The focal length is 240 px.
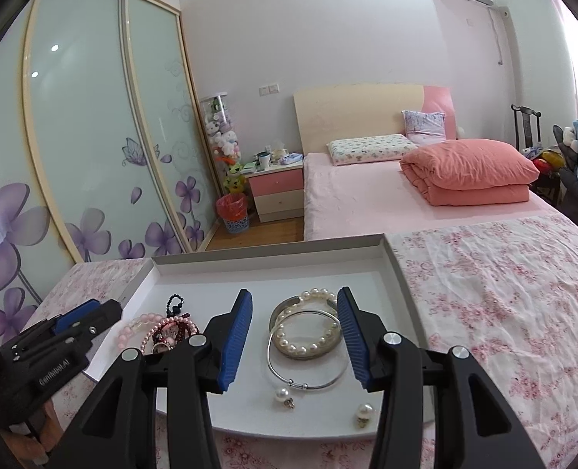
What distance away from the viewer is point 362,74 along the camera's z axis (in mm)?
1665

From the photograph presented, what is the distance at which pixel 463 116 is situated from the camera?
1.695m

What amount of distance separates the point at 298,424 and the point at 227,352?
0.117 meters

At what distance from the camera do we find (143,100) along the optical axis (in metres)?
1.176

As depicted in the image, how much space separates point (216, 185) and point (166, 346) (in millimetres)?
2216

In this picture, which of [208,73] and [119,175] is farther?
[208,73]

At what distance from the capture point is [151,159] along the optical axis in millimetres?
1296

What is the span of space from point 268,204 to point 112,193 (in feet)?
4.136

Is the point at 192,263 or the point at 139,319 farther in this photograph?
the point at 192,263

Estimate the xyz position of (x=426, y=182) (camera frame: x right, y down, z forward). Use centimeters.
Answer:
(68.1, -26.1, 101.5)

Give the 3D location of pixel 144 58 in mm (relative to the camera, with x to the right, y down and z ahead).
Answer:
(-1032, -1241, 1086)

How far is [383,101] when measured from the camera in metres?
1.709

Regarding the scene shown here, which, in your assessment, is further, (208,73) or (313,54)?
(208,73)

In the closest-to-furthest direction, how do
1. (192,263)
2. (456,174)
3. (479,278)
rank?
(479,278), (192,263), (456,174)

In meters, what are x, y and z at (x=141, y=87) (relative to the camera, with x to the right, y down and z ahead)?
(-0.992, -0.978, 1.128)

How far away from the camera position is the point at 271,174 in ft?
6.083

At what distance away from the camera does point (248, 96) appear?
73.07 inches

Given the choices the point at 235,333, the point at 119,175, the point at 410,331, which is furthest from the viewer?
the point at 119,175

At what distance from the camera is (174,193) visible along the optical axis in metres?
1.554

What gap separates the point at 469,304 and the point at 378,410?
141 mm

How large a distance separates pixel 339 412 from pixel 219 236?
79.58 inches

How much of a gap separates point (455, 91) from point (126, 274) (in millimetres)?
2721

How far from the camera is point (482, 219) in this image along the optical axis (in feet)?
2.522
